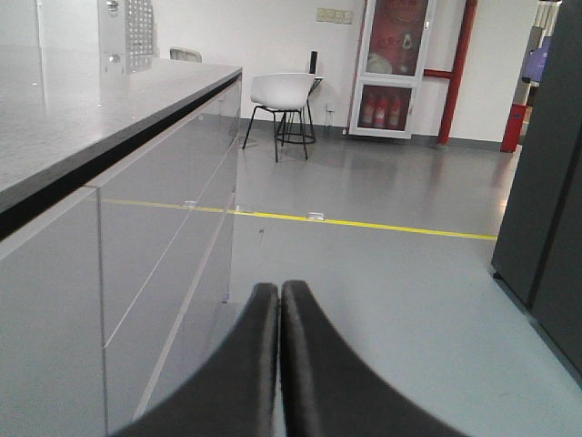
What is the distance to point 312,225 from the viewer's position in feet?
8.863

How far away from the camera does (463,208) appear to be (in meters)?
3.246

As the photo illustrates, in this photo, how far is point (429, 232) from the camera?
107.69 inches

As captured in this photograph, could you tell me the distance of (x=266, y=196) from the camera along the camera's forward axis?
3.129 m

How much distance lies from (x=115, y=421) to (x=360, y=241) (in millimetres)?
2070

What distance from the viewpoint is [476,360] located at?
164.0 centimetres

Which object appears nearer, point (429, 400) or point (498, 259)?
point (429, 400)

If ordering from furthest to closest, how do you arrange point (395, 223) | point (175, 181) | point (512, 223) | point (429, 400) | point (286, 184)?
point (286, 184)
point (395, 223)
point (512, 223)
point (429, 400)
point (175, 181)

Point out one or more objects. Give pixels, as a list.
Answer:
- red display case (391,64)
- dark-edged counter (92,119)
- white chair (283,96)

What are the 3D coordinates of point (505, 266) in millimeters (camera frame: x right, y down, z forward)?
(1079, 321, 2166)

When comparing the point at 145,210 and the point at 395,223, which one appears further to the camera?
the point at 395,223

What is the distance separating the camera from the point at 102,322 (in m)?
0.505

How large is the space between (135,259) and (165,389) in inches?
14.86

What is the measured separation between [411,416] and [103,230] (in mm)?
469

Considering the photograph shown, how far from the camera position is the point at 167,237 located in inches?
29.55

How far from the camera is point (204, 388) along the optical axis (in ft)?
0.229

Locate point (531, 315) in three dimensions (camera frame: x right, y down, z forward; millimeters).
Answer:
(1067, 493, 1919)

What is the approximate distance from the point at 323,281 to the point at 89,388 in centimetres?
164.1
